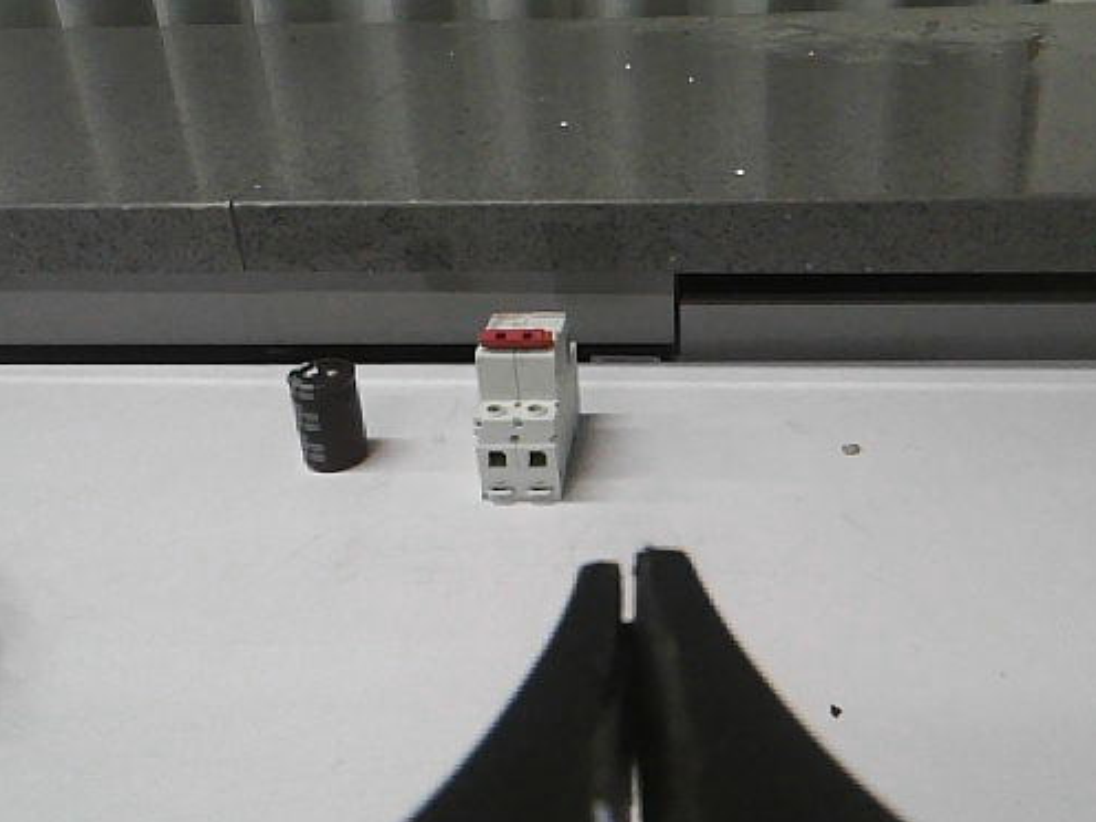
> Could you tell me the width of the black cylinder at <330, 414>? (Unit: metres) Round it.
0.03
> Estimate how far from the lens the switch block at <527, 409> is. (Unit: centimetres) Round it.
47
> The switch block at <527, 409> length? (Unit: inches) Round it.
3
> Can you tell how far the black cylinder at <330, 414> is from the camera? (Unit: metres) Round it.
0.50
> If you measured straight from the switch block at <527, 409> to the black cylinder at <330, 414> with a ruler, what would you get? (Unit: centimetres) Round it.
10
